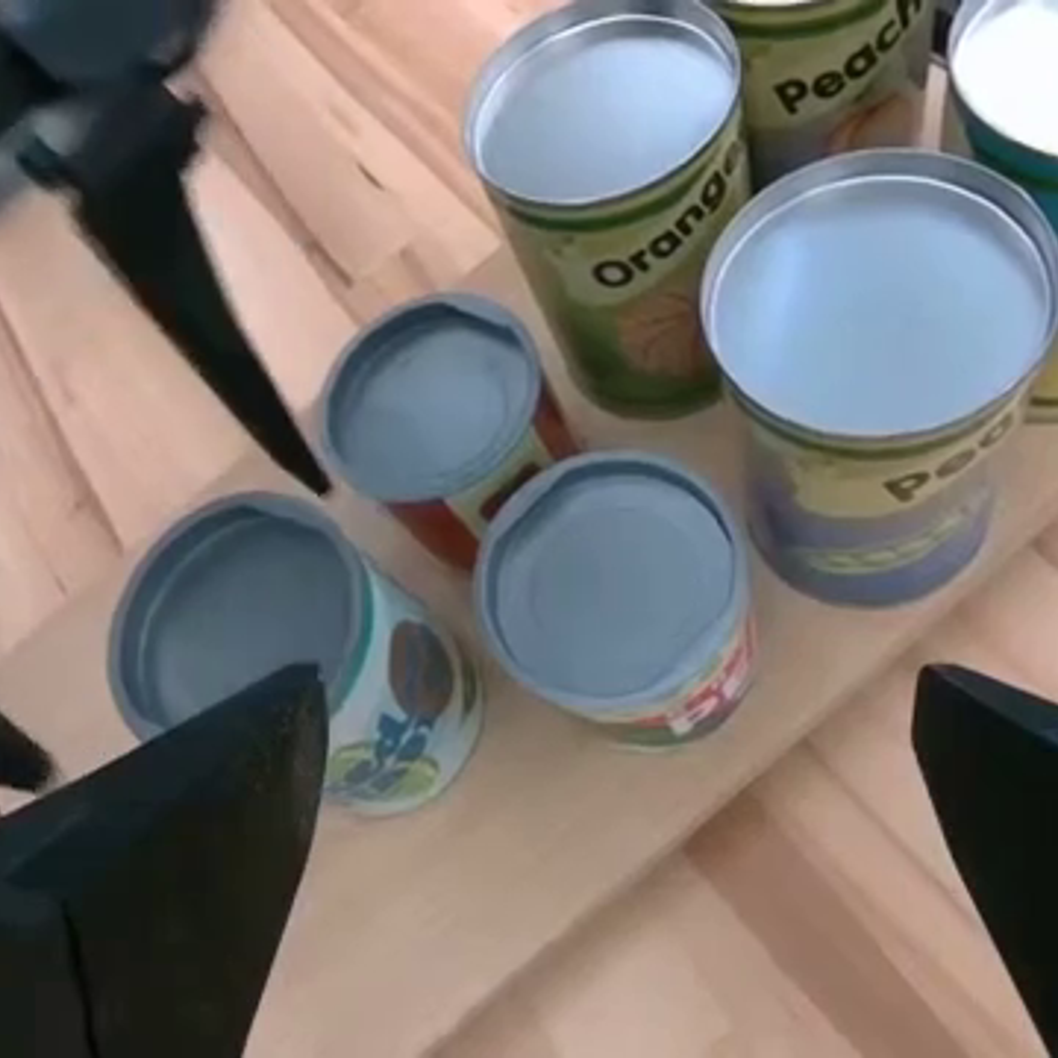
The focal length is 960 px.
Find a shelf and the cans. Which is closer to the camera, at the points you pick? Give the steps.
Shelf: at (583, 853), depth ≈ 25.5 cm
Cans: at (880, 351), depth ≈ 18.5 cm
Compare the depths: 18.5 < 25.5
Closer to the camera: cans
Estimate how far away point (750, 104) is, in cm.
25.2
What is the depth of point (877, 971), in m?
0.263
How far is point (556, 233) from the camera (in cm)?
22.9
